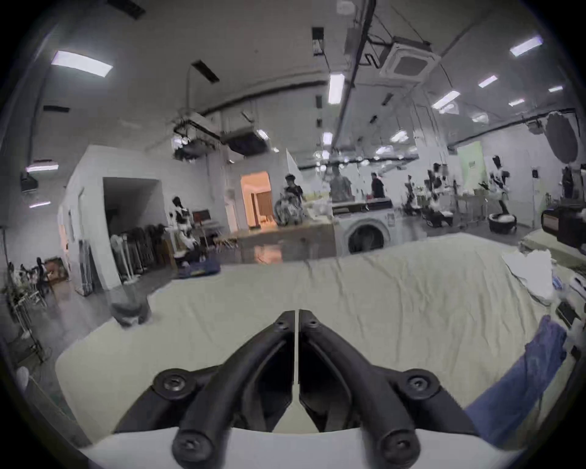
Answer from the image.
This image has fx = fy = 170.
Question: Tell me the distance from the camera to the spot at (153, 325). Answer in a sentence.
Answer: Measured from the camera, the spot at (153, 325) is 0.42 metres away.

Question: how far away is the spot at (150, 158) from the camera in this shot
Answer in a sentence.
Answer: The distance from the camera to the spot at (150, 158) comes out to 3.50 metres.

Question: So how far away from us is the spot at (255, 273) in this picture? Answer in a sentence.
Answer: The distance from the camera to the spot at (255, 273) comes out to 0.90 metres.

Question: How far from the camera would you say the spot at (273, 160) is? Answer in a sentence.
Answer: In camera coordinates, the spot at (273, 160) has a depth of 6.22 metres.

Question: what's the real distance the spot at (150, 158) to the spot at (273, 160)
Answer in a sentence.
Answer: The actual distance between the spot at (150, 158) and the spot at (273, 160) is close to 4.31 metres.

Question: Tell me the distance from the viewpoint to the spot at (421, 321). Answer in a sentence.
Answer: The depth of the spot at (421, 321) is 0.33 metres.

Question: Please report the distance between the lens and the spot at (146, 237). Answer in a sentence.
Answer: The spot at (146, 237) has a depth from the camera of 3.59 metres.

Question: Please report the distance between the lens and the spot at (262, 237). Answer in a sentence.
Answer: The spot at (262, 237) has a depth from the camera of 1.41 metres.

